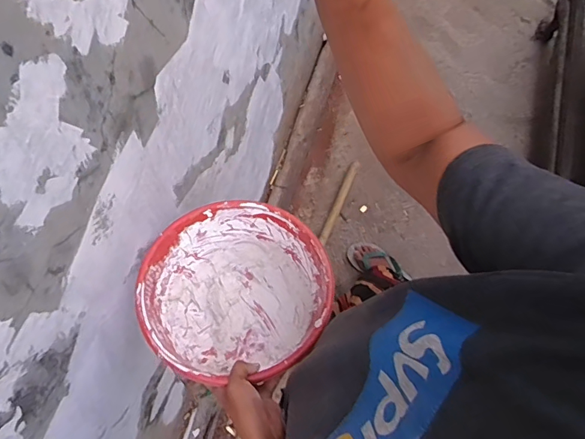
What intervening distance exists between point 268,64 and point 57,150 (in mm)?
677

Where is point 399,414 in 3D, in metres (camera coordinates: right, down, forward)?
(0.069, 0.126, 0.281)

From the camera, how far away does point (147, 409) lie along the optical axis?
93.8 cm

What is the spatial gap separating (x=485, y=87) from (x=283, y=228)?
4.189 feet

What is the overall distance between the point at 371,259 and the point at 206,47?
3.170 feet

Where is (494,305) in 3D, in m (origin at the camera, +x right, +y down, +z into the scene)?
(0.116, 0.049, 0.249)

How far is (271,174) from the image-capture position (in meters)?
1.44

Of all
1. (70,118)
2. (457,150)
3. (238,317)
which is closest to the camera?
(457,150)

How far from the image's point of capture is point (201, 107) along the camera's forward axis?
27.91 inches

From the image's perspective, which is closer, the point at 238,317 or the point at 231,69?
the point at 238,317

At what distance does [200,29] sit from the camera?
61.4cm

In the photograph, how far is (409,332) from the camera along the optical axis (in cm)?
29.4

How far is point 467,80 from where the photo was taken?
1624 millimetres

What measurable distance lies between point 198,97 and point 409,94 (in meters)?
0.44

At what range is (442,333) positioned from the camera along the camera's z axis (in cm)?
27.4

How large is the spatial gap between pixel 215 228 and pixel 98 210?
0.21m

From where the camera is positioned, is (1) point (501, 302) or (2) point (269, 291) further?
(2) point (269, 291)

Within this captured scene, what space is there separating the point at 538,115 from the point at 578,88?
218 mm

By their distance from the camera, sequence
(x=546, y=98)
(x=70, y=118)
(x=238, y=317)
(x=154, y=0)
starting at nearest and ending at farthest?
(x=70, y=118)
(x=154, y=0)
(x=238, y=317)
(x=546, y=98)

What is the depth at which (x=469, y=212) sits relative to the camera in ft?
0.97

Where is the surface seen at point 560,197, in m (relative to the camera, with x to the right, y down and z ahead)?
(0.160, -0.013, 0.259)

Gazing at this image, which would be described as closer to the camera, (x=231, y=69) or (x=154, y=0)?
(x=154, y=0)

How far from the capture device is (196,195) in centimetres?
80.5
